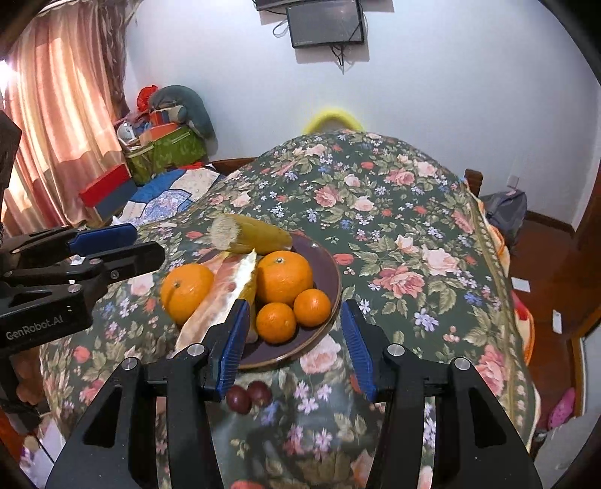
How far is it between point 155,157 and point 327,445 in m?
1.677

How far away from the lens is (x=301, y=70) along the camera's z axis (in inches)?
41.67

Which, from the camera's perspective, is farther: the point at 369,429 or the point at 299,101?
the point at 299,101

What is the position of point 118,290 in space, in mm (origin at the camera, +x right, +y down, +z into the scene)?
(-259, 60, 268)

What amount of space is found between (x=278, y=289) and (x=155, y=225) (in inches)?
14.88

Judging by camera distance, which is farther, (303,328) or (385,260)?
(385,260)

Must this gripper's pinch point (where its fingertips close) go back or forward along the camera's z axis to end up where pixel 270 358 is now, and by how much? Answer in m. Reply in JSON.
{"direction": "forward", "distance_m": 0.056}

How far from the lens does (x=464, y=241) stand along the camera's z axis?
0.301 m

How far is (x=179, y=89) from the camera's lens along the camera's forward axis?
1188mm

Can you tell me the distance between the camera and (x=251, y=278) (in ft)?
0.625

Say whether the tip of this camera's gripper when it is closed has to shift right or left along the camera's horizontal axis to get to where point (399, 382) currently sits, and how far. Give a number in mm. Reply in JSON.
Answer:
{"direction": "right", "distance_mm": 33}

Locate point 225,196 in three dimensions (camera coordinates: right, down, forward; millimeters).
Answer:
(-154, -120, 505)

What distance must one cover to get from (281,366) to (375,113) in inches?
53.82

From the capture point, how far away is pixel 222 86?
1245 millimetres

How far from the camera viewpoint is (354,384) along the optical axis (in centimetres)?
17.1

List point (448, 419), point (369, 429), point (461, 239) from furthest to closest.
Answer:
point (461, 239), point (369, 429), point (448, 419)

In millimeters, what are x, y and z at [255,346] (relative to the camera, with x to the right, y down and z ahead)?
(-37, 92, 207)

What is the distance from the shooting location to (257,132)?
144.2 centimetres

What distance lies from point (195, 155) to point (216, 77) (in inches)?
23.86

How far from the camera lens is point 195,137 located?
1483 mm

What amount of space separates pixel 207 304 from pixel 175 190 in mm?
893

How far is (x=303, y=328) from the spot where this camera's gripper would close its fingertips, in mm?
88

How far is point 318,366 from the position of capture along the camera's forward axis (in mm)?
187

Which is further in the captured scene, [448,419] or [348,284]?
[348,284]

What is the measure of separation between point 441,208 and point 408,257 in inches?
6.42

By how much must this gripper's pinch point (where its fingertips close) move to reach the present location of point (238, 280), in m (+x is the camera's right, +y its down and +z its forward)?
(-0.048, -0.011, 0.062)

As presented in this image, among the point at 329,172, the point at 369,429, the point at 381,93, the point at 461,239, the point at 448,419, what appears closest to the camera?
the point at 448,419
